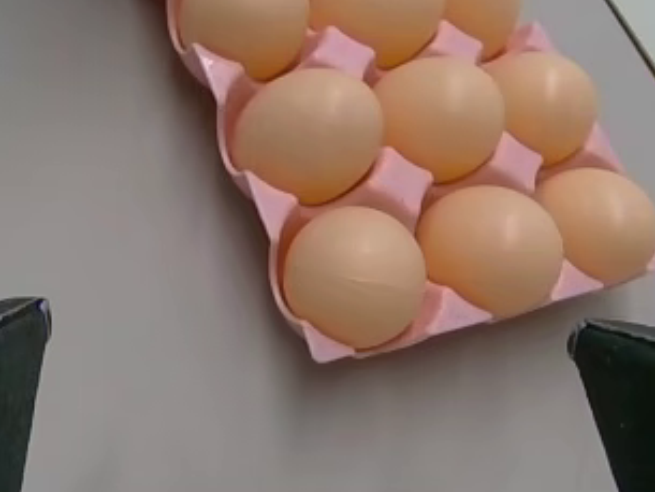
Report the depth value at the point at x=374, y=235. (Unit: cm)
Looks like 22.6 centimeters.
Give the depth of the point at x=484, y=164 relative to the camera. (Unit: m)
0.267 meters, roughly.
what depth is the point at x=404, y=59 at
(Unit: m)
Roughly 0.282 meters.
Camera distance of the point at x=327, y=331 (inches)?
The point at x=327, y=331 sits about 8.7 inches away.
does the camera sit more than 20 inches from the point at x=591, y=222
no
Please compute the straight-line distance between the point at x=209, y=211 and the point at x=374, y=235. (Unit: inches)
The distance is about 2.4 inches.
